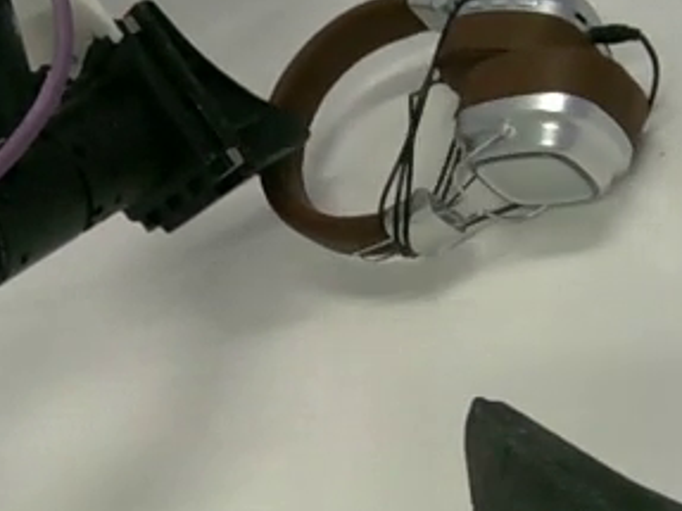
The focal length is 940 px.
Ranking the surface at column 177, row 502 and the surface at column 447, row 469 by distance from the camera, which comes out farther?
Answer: the surface at column 177, row 502
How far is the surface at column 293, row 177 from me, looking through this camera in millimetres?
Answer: 504 mm
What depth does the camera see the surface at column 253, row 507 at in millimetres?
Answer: 469 mm
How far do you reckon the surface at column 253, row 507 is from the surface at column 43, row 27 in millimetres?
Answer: 252 mm
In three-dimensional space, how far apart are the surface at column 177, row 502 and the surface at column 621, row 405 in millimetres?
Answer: 246 mm
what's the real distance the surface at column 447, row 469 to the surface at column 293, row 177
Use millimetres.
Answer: 178 mm
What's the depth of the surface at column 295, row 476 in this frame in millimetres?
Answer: 462 mm
